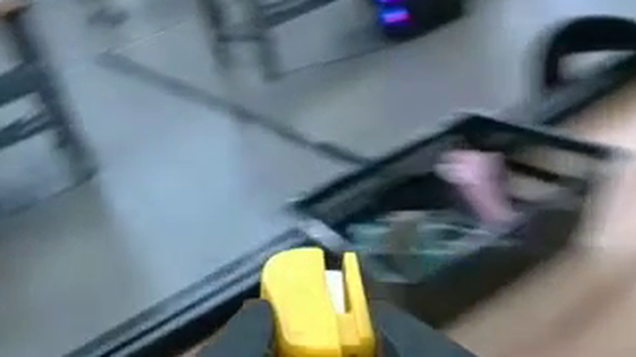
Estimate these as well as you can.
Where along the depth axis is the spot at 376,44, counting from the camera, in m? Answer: 3.74 m
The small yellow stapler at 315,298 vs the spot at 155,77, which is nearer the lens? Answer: the small yellow stapler at 315,298
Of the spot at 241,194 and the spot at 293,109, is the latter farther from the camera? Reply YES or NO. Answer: YES
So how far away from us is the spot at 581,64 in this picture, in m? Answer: 0.58 m
